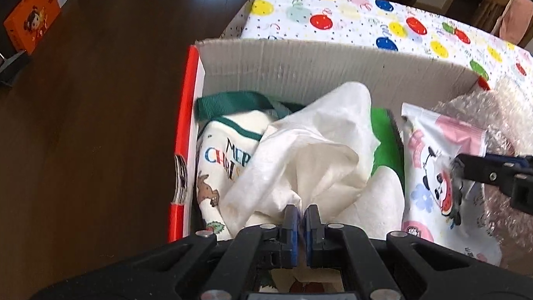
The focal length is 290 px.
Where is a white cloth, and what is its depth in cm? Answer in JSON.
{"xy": [313, 156], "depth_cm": 15.4}
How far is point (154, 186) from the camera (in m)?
0.908
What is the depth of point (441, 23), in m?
0.511
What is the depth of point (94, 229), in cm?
77.7
